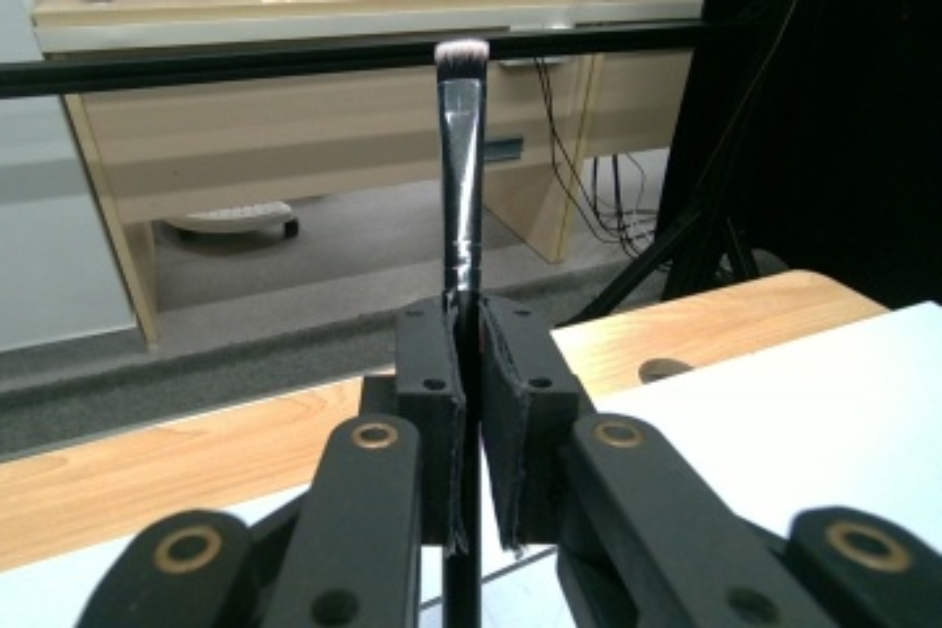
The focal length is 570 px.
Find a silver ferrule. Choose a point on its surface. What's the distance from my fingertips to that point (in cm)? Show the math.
Where the fingertips would meet: pixel (455, 351), depth ≈ 11.4 cm
Silver ferrule: pixel (461, 92), depth ≈ 10.5 cm
Ahead = object depth − fingertip depth = 10.5 − 11.4 = -0.9 cm
Right of the fingertips ≈ 0.1 cm
Down from the fingertips ≈ -4.8 cm
Total distance = √(ahead² + right² + down²) = √((-0.9)² + 0.1² + (-4.8)²) = 4.9 cm
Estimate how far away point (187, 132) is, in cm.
117.6
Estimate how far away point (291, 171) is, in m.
1.305
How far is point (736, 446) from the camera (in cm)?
34.6
